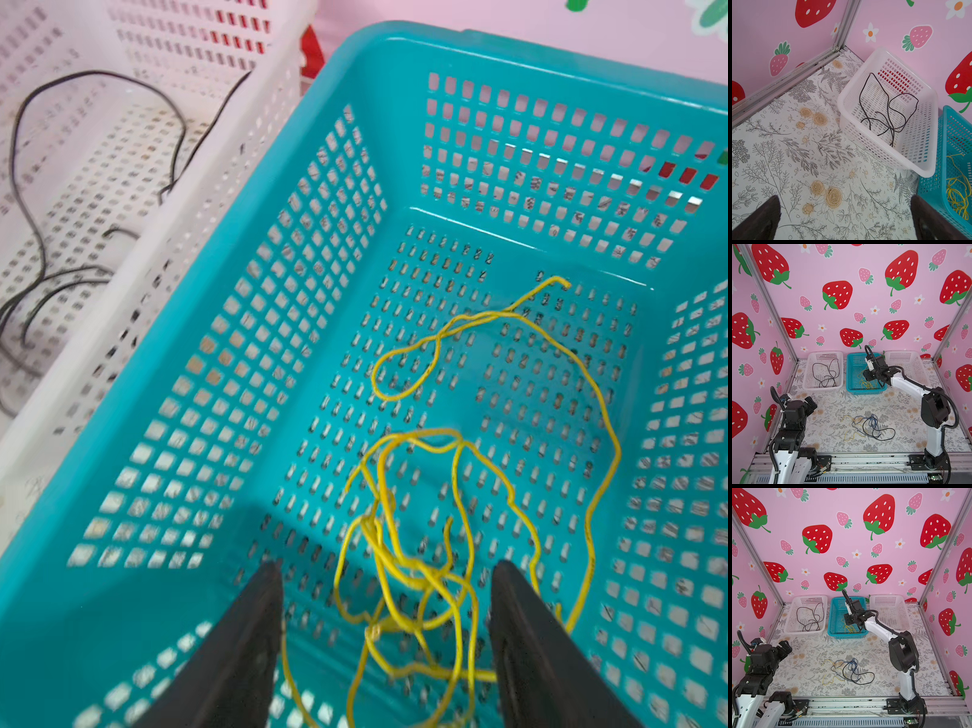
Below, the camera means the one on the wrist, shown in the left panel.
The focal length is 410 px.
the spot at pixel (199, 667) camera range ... 6.8 cm.
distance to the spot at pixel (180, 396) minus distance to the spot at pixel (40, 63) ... -14.7 cm.
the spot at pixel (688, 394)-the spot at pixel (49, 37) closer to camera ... The spot at pixel (688, 394).
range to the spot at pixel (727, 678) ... 13.1 cm.
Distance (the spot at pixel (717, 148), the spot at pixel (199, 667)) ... 27.6 cm.
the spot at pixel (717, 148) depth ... 19.0 cm.
